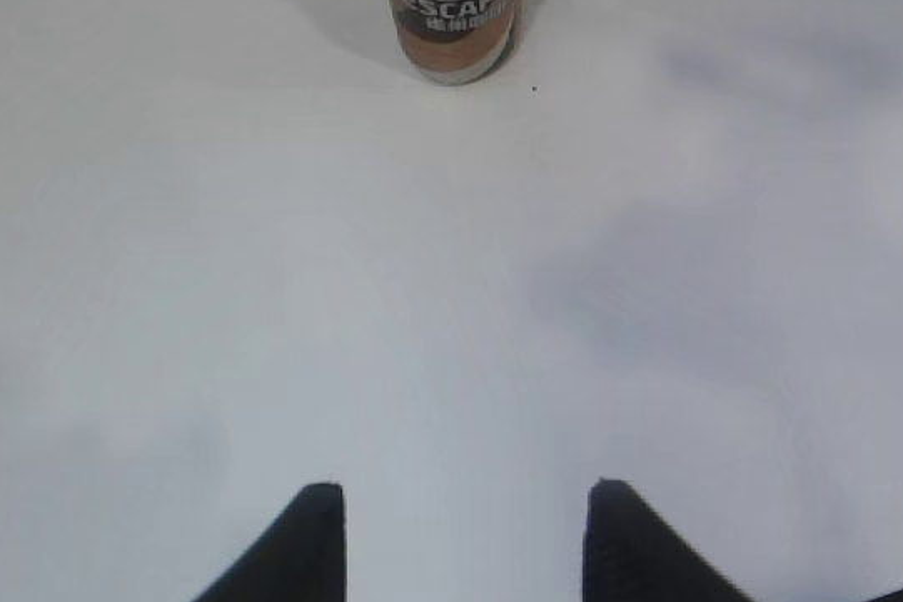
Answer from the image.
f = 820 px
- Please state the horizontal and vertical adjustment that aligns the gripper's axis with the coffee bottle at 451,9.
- left by 0.3 cm / up by 7.3 cm
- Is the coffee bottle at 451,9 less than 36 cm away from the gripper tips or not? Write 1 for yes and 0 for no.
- 1
